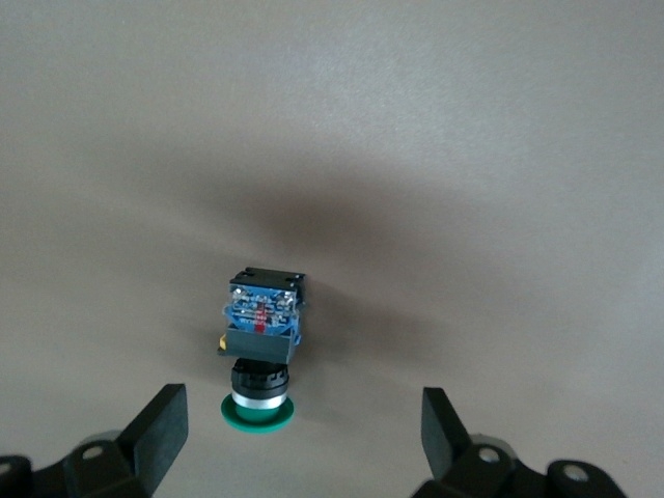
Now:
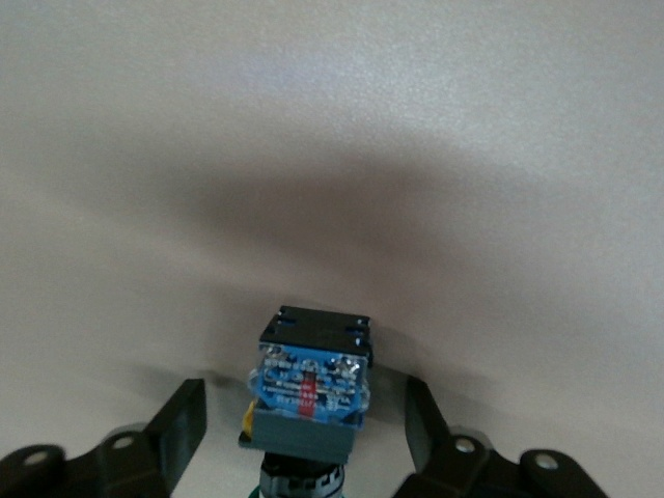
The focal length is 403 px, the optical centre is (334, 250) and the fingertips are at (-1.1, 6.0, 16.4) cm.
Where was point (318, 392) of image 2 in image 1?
[266, 315]
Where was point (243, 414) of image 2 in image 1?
[221, 336]
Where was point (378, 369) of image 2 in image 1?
[312, 309]
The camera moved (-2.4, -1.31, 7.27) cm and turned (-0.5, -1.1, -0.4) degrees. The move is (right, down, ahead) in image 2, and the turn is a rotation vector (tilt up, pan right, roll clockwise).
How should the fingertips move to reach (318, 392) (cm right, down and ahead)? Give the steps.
Match in image 1: (266, 315)
Lens distortion: small
With the camera's turn undone = (266, 315) rotated by (0.5, 1.1, 0.4) degrees = (274, 311)
Shift in y = 311 - 392 = -81 px
Pixels from centre = 311 - 250 = 61 px
Depth = (focal length * move down - pixels from centre * move ahead) / shift = (403 * (-1.31) - 61 * 7.27) / (-81) = (-527.93 - 443.47) / (-81) = -971.4 / (-81) = 12.0 cm
Right of the camera = (x - centre x) * depth / focal length = (318 - 334) * 12.0 / 403 = -0.5 cm
Down from the camera = (y - centre y) * depth / focal length = (392 - 250) * 12.0 / 403 = 4.2 cm
From the fingertips = (right, down, depth) - fingertips = (-0.5, 4.2, 12.0) - (-1.1, 6.0, 16.4) = (0.6, -1.8, -4.4) cm
Between the fingers? no
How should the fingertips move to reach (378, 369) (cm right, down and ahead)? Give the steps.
Match in image 1: (312, 309)
Lens distortion: small
With the camera's turn undone = (312, 309) rotated by (0.5, 1.1, 0.4) degrees = (319, 305)
Shift in y = 305 - 369 = -64 px
Pixels from centre = 305 - 250 = 55 px
Depth = (focal length * move down - pixels from centre * move ahead) / shift = (403 * (-1.31) - 55 * 7.27) / (-64) = (-527.93 - 399.85) / (-64) = -927.78 / (-64) = 14.5 cm
Right of the camera = (x - centre x) * depth / focal length = (378 - 334) * 14.5 / 403 = 1.6 cm
Down from the camera = (y - centre y) * depth / focal length = (369 - 250) * 14.5 / 403 = 4.3 cm
From the fingertips = (right, down, depth) - fingertips = (1.6, 4.3, 14.5) - (-1.1, 6.0, 16.4) = (2.7, -1.7, -1.9) cm
Between the fingers? no
